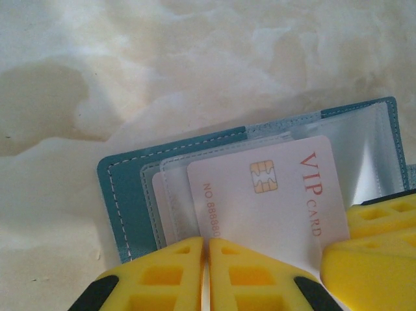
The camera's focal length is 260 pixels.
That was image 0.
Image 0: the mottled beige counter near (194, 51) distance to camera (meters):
0.10
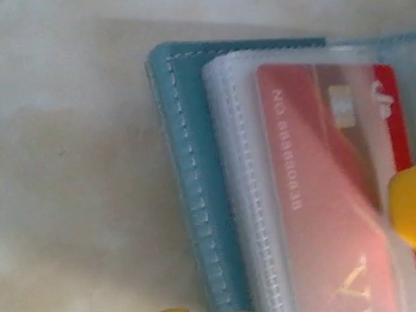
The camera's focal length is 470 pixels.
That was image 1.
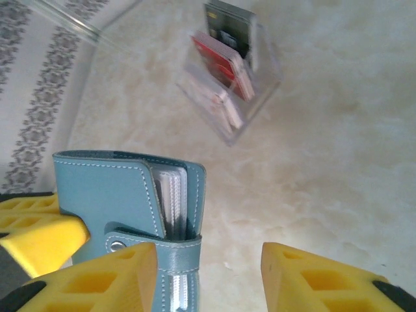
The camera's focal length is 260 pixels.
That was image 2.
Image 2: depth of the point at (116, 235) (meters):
0.14
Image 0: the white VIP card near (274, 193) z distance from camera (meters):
0.10
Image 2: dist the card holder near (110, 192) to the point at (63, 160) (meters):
0.03
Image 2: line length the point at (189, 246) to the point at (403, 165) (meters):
0.17
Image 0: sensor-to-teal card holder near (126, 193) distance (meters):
0.09
